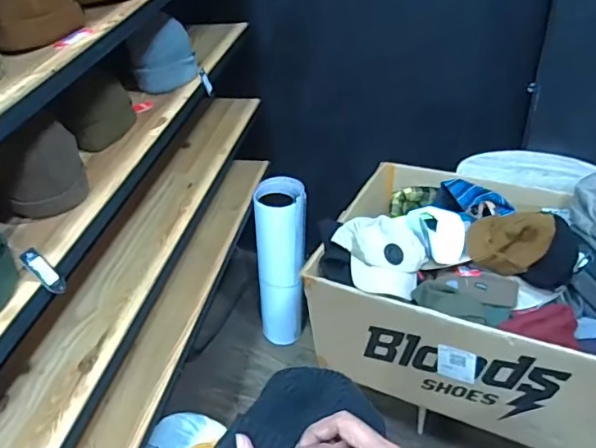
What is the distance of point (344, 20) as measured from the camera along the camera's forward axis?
1.556 m

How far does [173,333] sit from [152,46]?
0.631m

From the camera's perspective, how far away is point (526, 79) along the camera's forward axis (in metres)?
1.364

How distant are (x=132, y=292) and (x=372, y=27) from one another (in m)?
1.036

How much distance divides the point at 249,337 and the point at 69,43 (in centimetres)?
131.9

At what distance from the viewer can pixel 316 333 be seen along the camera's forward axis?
4.076 ft

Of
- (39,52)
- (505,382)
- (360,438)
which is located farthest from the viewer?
(505,382)

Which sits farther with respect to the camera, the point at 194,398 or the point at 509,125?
the point at 194,398

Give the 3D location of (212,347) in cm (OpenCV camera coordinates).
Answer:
(-29.8, 43.6, 186.0)

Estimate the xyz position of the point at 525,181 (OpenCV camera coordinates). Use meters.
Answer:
(0.573, -0.106, 1.286)

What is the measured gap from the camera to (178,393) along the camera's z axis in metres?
1.674

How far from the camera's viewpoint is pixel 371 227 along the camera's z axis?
109.7 centimetres

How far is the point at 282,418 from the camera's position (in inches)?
18.45

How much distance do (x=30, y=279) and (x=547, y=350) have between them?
2.775 feet

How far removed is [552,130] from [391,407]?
93.9cm

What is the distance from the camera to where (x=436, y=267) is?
114.8 centimetres

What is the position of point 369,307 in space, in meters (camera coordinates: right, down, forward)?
(0.163, 0.189, 1.176)

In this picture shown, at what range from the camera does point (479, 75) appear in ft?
4.726

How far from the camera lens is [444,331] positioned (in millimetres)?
1035

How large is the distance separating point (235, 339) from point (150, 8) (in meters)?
1.240

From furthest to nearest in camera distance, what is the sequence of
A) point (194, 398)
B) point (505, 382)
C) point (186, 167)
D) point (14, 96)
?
point (194, 398), point (186, 167), point (505, 382), point (14, 96)

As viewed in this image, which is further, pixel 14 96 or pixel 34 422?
pixel 34 422

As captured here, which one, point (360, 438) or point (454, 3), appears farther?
point (454, 3)
